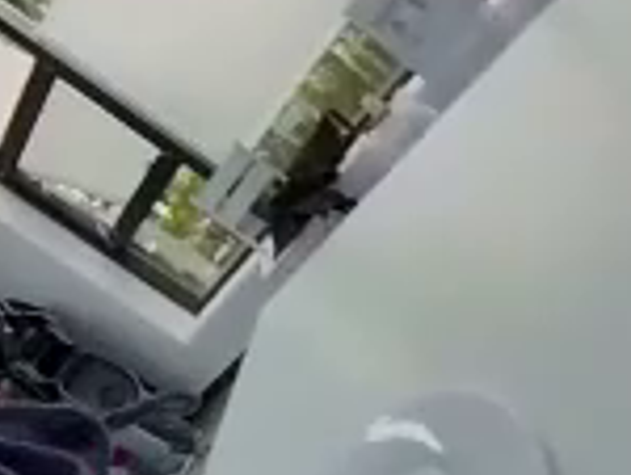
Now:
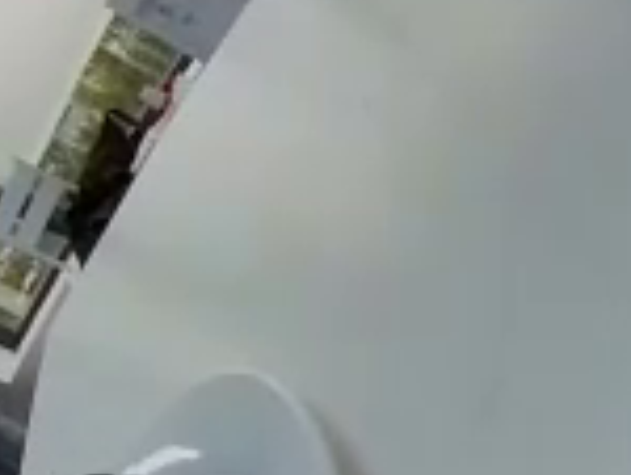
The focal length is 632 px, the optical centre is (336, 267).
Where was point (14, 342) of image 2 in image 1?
[197, 307]
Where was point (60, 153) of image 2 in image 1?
[274, 142]
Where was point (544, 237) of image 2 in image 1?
out of view
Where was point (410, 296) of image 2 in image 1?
[622, 341]
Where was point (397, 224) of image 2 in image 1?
[621, 282]
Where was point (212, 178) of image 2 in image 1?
[451, 206]
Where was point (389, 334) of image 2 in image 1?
[599, 367]
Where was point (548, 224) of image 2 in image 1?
out of view
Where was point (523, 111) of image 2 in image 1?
out of view
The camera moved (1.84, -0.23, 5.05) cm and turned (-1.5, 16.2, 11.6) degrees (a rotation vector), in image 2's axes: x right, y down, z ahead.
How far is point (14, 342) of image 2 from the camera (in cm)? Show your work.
Match in image 1: (197, 307)
Lens distortion: too large to triangulate
Depth ≈ 338.9 cm
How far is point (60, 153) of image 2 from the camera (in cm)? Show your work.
Match in image 1: (274, 142)
Lens distortion: too large to triangulate
Depth ≈ 294.2 cm
